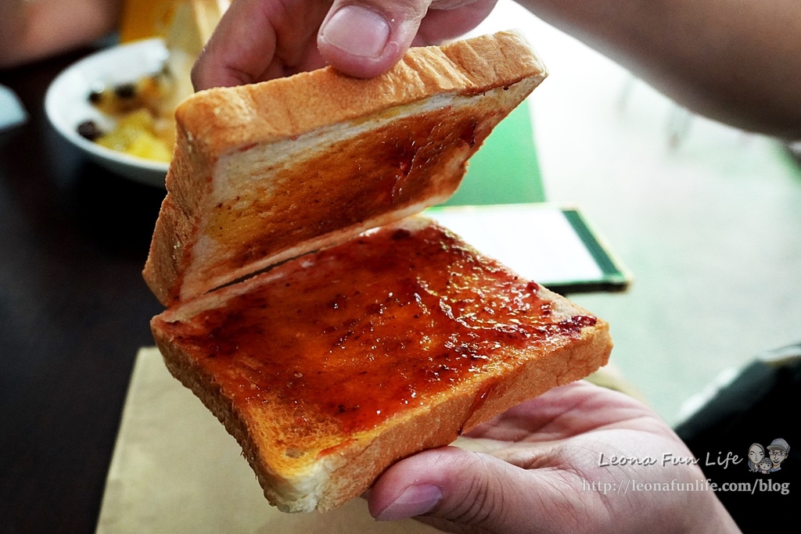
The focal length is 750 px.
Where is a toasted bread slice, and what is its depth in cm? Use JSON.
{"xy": [372, 356], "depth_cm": 21.3}
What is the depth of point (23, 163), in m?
0.354
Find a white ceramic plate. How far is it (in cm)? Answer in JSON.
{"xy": [80, 109], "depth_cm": 39.0}
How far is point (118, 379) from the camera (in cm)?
25.5
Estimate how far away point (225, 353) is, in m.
0.213
